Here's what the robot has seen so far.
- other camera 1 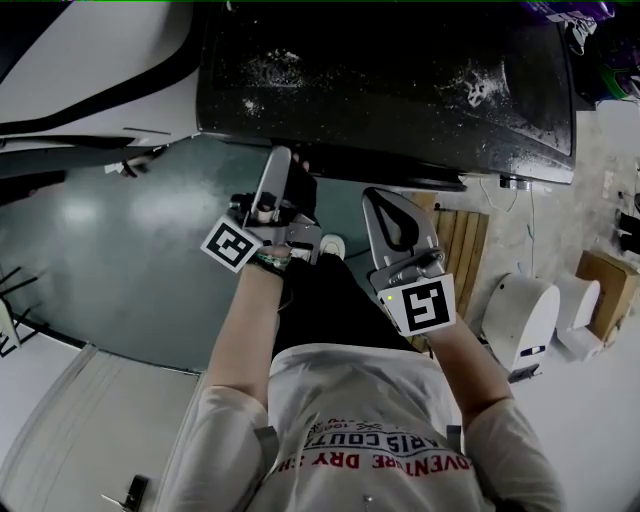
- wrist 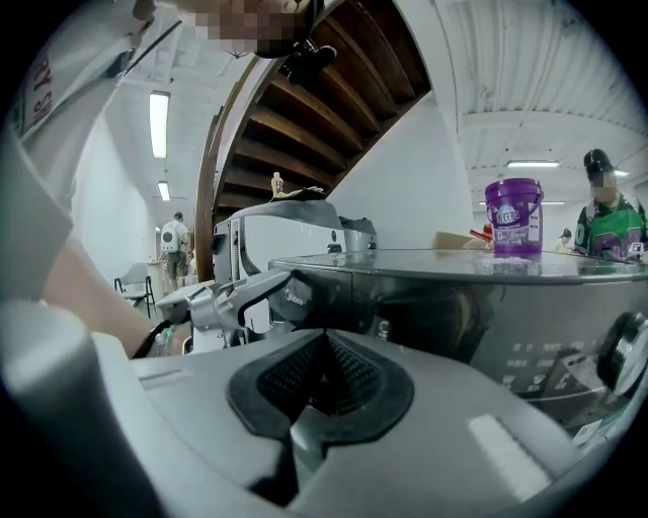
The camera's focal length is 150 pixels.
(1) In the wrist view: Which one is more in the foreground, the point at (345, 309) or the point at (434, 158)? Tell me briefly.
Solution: The point at (345, 309), it seems.
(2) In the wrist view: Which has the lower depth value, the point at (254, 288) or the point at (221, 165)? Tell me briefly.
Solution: The nearer one is the point at (254, 288).
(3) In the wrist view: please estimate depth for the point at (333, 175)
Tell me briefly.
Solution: Estimated at 1764 millimeters.
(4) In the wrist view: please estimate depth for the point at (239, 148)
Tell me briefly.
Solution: About 923 millimeters.
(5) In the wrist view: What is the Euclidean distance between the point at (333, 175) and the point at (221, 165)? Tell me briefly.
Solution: Straight line: 1238 millimeters.
